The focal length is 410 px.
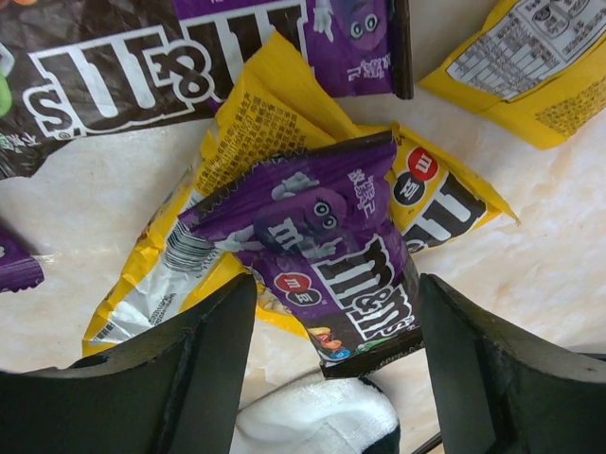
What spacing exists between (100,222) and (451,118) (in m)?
0.138

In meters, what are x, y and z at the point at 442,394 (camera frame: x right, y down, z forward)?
(0.039, 0.047, 0.111)

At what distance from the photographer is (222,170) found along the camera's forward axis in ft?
0.370

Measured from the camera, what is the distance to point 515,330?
0.089 meters

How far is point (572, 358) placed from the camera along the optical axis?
0.070m

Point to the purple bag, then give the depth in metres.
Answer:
[326, 265], 0.124 metres

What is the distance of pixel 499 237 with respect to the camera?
204 mm

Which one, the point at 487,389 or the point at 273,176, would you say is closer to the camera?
the point at 487,389

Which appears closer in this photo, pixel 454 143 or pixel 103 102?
pixel 103 102

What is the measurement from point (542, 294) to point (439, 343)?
0.180 metres

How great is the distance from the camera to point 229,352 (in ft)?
0.371

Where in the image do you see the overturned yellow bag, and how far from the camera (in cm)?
(553, 57), 11.3 cm

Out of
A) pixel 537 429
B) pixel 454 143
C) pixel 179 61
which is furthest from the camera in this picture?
pixel 454 143

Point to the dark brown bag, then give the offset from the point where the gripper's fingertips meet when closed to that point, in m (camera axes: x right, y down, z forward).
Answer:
(117,76), offset (-0.057, -0.056, -0.045)

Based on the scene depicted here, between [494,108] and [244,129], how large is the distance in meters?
0.089

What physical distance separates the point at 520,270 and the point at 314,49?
0.187 metres

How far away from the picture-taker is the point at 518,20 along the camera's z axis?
114 millimetres

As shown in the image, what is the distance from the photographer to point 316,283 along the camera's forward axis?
0.429ft

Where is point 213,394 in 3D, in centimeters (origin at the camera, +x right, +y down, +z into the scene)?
(-2.1, 4.0, 9.9)

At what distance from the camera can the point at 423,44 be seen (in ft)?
0.421
